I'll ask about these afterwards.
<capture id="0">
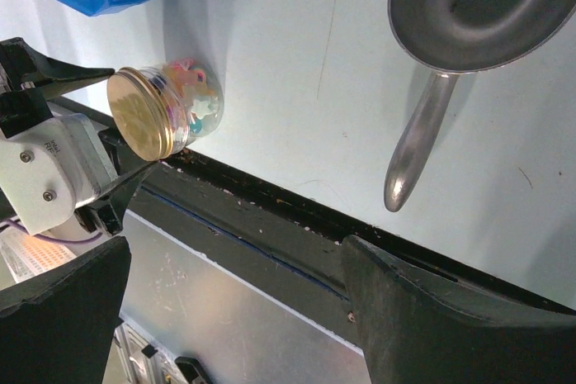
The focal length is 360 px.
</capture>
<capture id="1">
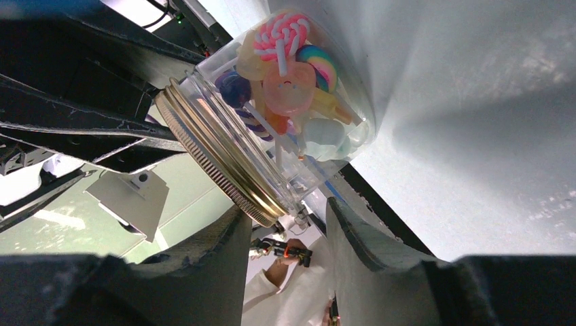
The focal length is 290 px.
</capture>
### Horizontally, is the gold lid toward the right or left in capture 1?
left

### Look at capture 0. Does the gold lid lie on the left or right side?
left

